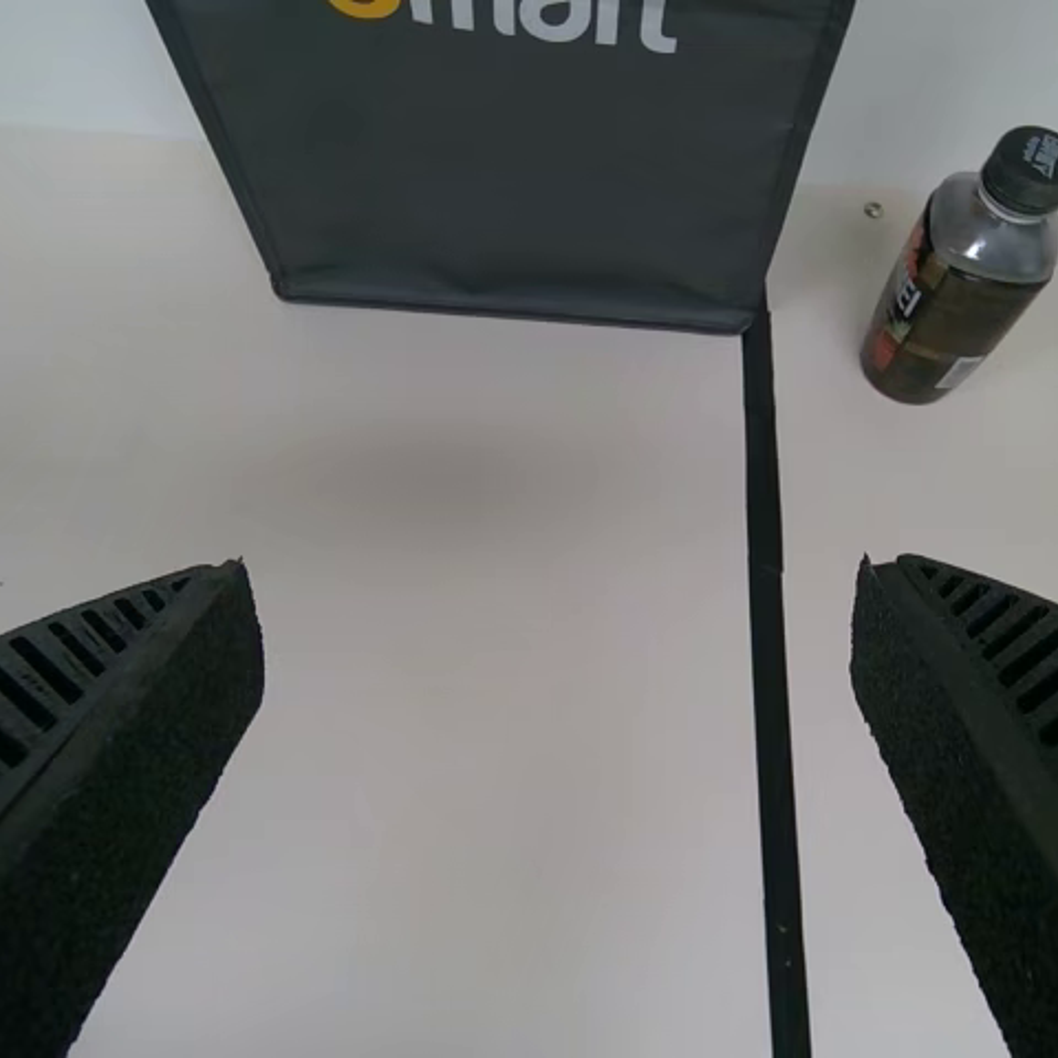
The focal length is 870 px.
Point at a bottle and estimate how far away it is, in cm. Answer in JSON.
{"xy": [966, 276], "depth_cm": 43.1}
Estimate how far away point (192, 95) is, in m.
0.41
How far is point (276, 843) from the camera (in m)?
0.40
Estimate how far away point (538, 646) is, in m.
0.45
